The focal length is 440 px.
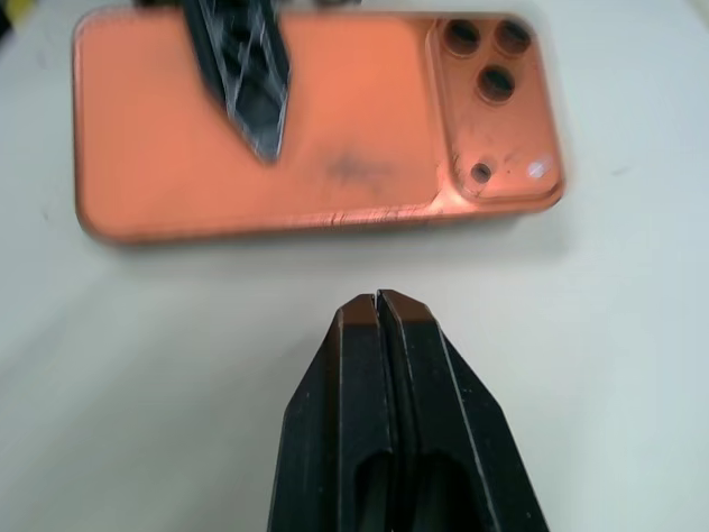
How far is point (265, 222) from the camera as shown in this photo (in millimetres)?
114

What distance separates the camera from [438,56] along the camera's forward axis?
0.13 metres

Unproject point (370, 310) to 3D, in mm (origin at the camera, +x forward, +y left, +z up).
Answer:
(80, -3, -8)

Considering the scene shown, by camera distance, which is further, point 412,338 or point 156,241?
point 156,241

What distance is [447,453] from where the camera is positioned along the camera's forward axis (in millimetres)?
55

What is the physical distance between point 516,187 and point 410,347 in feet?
0.26

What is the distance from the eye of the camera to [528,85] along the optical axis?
0.447 ft

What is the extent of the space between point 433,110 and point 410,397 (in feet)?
0.31

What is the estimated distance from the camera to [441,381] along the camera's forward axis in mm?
64

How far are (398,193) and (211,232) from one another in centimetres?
5.1

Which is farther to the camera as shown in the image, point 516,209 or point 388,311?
point 516,209

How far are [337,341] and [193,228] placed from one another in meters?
0.06

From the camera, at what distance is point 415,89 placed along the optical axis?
0.13 m

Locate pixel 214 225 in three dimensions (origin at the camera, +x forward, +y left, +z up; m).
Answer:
(0.111, 0.035, 0.010)

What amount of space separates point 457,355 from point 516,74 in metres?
0.10

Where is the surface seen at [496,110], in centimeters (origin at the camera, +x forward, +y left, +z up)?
(13.2, -4.3, 4.7)

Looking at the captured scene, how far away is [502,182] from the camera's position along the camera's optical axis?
127 millimetres

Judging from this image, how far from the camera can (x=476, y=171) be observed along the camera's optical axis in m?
0.13

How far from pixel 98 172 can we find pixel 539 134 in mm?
124

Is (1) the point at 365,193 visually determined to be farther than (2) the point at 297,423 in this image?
Yes

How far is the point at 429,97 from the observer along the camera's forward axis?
0.13 metres
